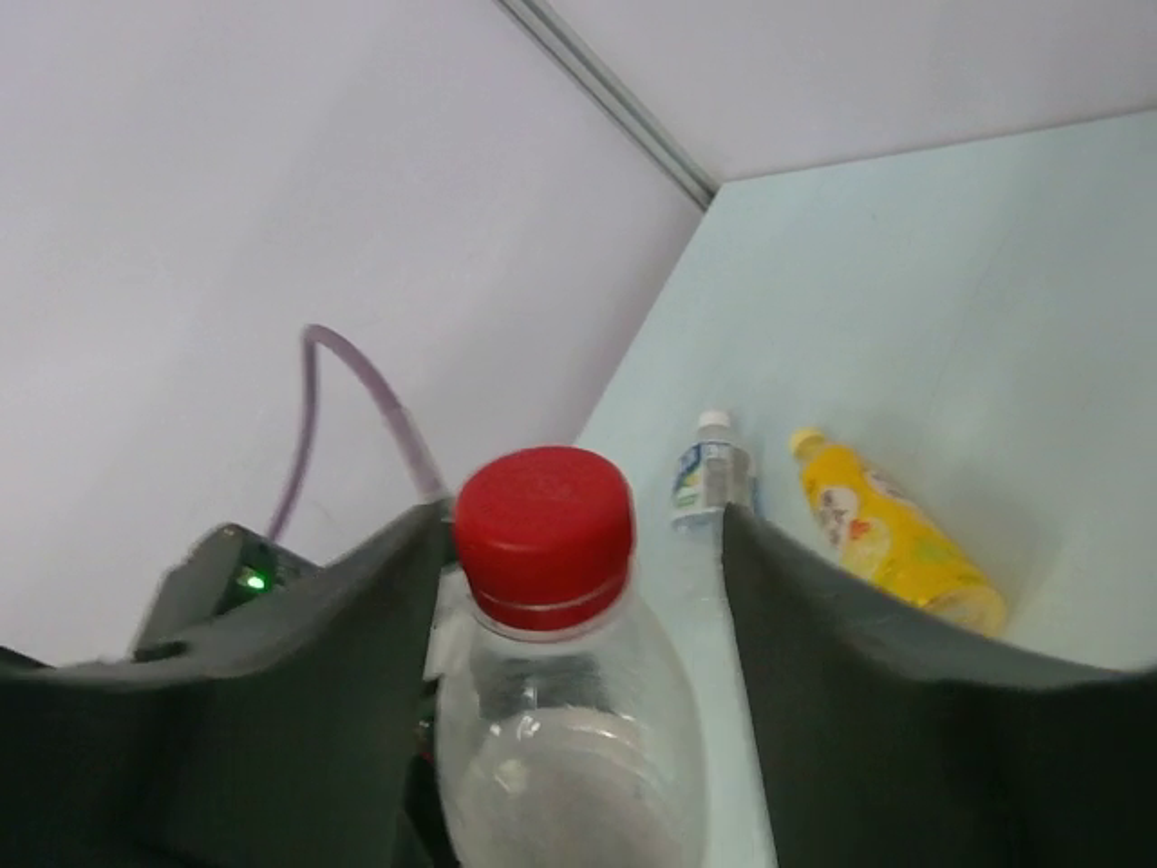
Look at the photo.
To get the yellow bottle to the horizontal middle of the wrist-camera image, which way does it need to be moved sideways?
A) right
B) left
B
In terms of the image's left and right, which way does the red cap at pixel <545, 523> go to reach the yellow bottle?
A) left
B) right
B
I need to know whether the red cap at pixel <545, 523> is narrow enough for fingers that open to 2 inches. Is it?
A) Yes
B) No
A
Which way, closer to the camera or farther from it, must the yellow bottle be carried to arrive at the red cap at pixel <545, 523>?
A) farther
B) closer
B
